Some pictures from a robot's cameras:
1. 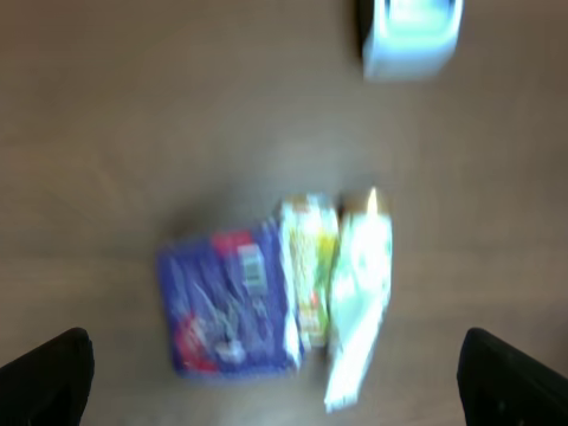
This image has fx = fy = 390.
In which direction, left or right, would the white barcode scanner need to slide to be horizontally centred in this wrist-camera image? left
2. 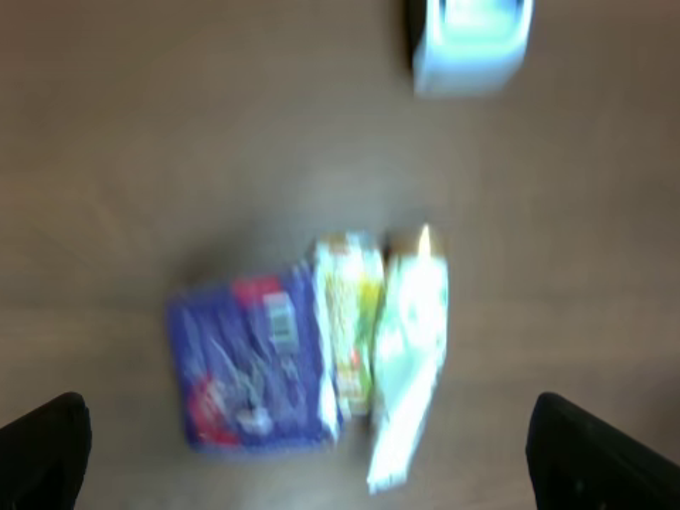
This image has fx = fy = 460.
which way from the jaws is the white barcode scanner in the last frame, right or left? right
